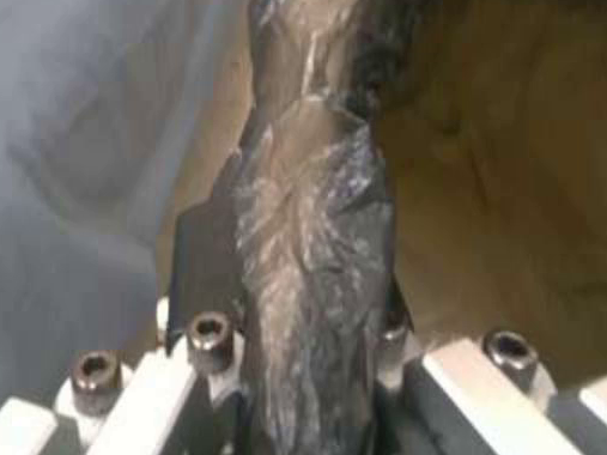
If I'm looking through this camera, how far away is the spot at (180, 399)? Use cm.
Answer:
8.7
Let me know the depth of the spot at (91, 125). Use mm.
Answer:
432
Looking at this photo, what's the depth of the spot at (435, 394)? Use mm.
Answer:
93
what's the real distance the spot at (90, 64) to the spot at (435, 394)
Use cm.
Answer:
40.1
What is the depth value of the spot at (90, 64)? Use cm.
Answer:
43.1
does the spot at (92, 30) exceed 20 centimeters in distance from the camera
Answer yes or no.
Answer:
Yes.
